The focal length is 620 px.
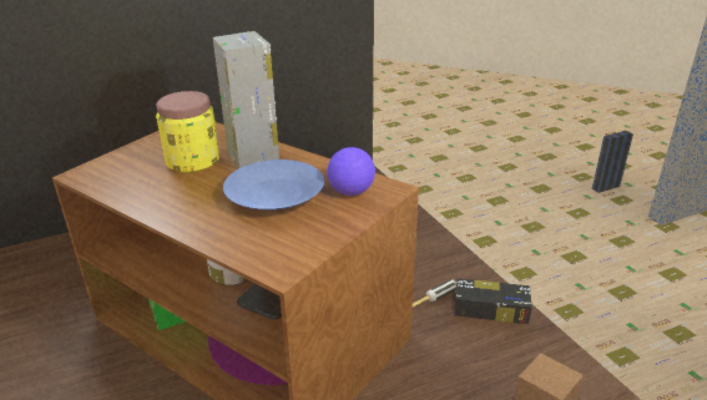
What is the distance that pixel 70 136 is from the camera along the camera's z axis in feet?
4.07

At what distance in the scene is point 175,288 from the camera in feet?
3.03

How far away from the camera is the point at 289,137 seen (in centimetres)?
147.4

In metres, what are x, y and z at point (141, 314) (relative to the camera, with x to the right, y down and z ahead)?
(-0.381, 0.206, 1.084)

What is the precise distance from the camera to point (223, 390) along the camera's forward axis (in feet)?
3.06

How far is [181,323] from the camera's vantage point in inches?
41.89

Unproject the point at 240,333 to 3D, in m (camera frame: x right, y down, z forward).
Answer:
(-0.156, 0.184, 0.839)

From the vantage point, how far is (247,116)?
909 millimetres

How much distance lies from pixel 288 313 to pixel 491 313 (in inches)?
18.94

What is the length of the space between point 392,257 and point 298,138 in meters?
0.67

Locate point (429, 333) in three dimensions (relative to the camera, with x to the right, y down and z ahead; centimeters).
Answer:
(12.8, 22.6, 105.4)

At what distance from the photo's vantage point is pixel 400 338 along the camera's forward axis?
1007 mm

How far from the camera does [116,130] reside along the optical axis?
1.28 metres

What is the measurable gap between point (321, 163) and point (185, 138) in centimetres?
21.0

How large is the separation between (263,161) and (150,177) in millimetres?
178

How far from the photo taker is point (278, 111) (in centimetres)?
143.0

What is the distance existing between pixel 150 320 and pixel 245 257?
41.5 cm
